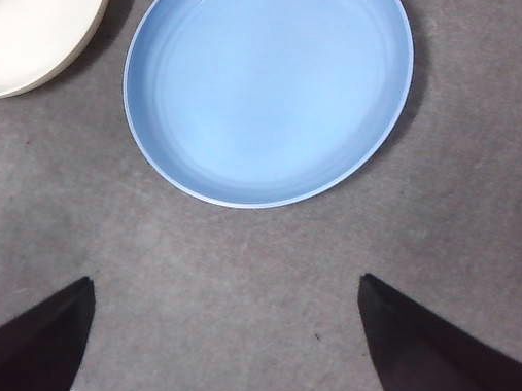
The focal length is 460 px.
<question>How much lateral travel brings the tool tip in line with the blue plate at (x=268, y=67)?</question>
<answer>Measured sideways from the fingers, the position of the blue plate at (x=268, y=67) is 3.0 centimeters right.</answer>
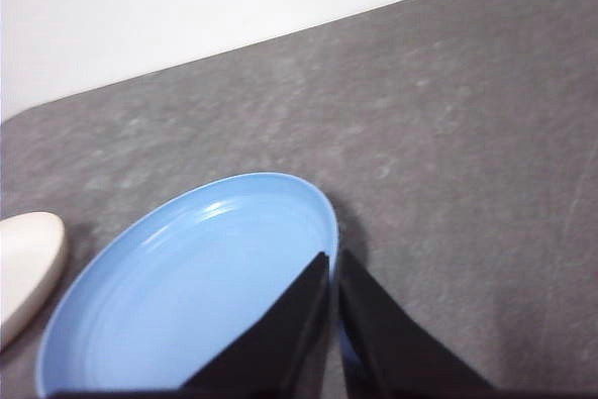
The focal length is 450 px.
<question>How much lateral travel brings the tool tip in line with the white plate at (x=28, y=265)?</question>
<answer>Measured sideways from the fingers, the position of the white plate at (x=28, y=265) is 26.8 centimeters left.</answer>
